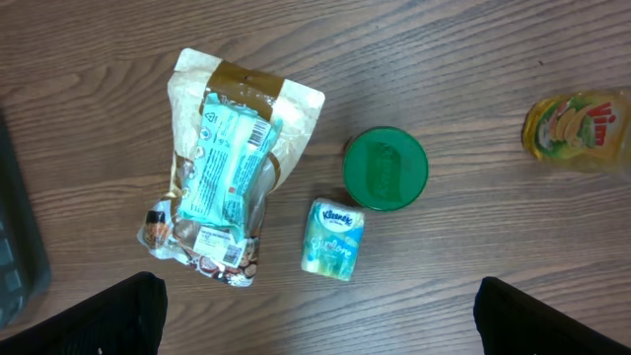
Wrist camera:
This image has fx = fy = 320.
With the photo rotated by one half turn, is the yellow-liquid bottle seen at <575, 134> to the left or right of the green lid?
Answer: left
Which way in the image should the green lid be dragged so it ends up nearer the yellow-liquid bottle seen at <575, 134>, left or right?
Answer: right
